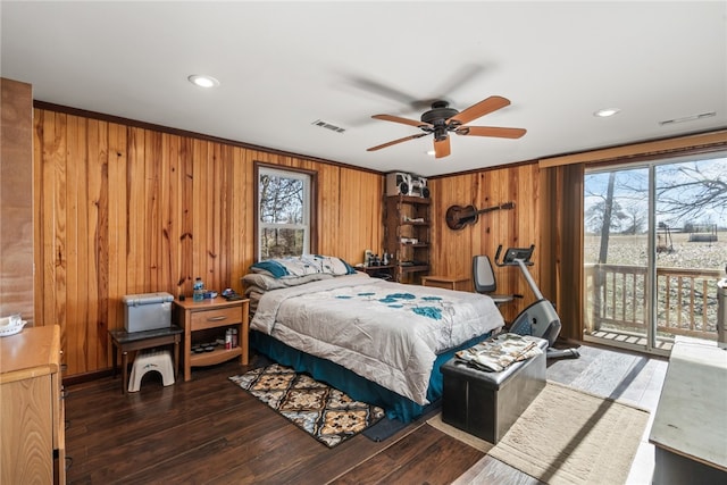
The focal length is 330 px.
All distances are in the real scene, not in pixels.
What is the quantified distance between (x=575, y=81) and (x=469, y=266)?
3.31 m

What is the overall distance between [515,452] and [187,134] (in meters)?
3.90

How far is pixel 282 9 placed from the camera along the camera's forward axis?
1593 mm

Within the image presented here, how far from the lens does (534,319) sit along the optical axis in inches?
137

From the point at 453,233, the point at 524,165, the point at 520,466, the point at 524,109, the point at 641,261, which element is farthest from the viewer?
the point at 453,233

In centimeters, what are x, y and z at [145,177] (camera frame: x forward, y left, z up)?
(323, 210, 63)

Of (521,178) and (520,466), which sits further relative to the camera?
(521,178)

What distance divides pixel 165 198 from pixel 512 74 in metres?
3.24

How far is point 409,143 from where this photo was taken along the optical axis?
12.6 ft

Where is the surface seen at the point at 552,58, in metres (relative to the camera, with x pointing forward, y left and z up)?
(2.00, -1.13, 1.10)

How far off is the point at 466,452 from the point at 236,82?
2851 mm

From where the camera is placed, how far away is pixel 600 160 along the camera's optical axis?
4.00 m

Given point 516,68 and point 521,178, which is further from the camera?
point 521,178

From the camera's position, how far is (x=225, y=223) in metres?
3.77

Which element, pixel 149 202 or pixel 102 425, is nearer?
pixel 102 425

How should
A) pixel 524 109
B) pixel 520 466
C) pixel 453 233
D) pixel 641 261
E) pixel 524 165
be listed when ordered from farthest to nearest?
pixel 453 233 → pixel 524 165 → pixel 641 261 → pixel 524 109 → pixel 520 466

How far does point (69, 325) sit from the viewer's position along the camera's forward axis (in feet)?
9.37

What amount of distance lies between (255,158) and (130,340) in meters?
2.29

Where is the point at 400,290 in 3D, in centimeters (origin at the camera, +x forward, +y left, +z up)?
(377, -42, -54)

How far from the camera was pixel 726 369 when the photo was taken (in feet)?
5.45

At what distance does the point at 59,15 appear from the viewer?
164 centimetres

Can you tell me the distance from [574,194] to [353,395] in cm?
360

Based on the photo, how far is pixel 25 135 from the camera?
1938mm
